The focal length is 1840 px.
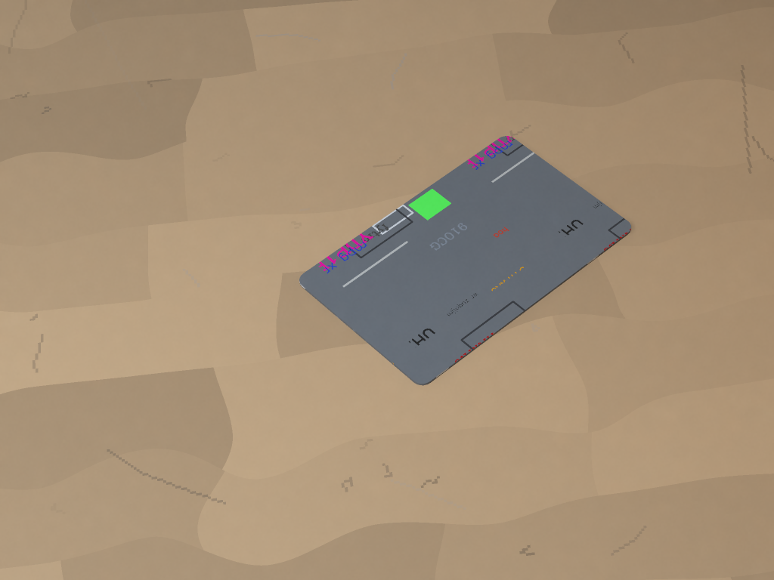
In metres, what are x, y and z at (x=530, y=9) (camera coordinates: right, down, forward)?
(0.047, -0.092, 0.606)

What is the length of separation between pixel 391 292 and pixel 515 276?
36 millimetres

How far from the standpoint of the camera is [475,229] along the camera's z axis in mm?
543

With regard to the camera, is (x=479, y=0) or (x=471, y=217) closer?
(x=471, y=217)

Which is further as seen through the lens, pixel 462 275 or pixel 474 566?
pixel 462 275

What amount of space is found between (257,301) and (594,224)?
10.2cm

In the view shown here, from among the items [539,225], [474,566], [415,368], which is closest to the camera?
[474,566]

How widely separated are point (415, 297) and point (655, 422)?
0.078 metres

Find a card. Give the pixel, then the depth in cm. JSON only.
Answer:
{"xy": [464, 258], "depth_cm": 53.6}

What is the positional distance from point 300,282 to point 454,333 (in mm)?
48

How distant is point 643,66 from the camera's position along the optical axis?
587mm

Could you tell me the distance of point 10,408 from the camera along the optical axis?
1.663 ft

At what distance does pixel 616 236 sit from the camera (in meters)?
0.540

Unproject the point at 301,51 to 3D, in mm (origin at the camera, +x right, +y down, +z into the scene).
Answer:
(-28, -77, 596)

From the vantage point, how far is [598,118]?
0.573m

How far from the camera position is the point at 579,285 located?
0.529 meters

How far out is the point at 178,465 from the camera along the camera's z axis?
49.3 centimetres

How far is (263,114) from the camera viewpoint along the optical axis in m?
0.578
